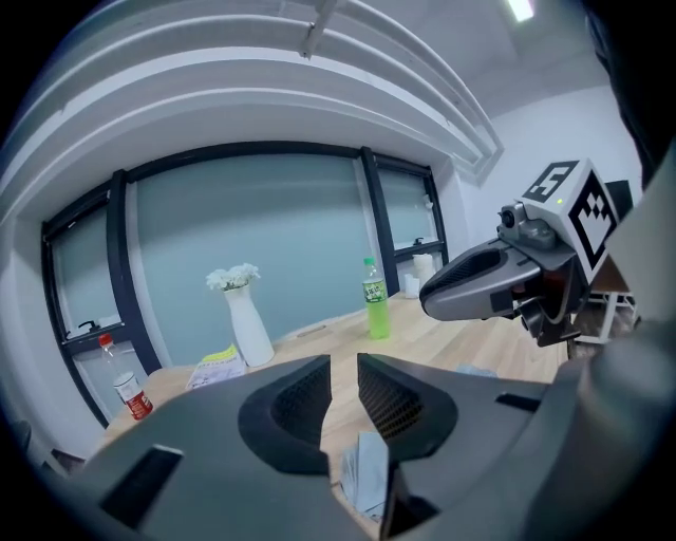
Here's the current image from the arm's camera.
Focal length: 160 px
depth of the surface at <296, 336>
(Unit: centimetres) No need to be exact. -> 56 cm
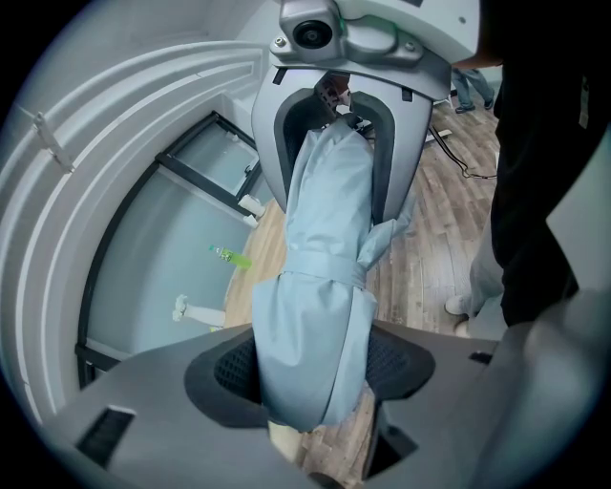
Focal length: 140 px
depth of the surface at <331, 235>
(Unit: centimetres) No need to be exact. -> 9 cm
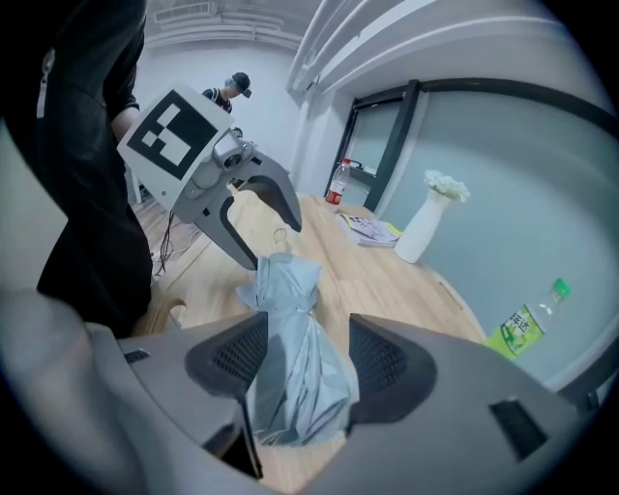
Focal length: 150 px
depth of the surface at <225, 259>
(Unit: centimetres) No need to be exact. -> 26 cm
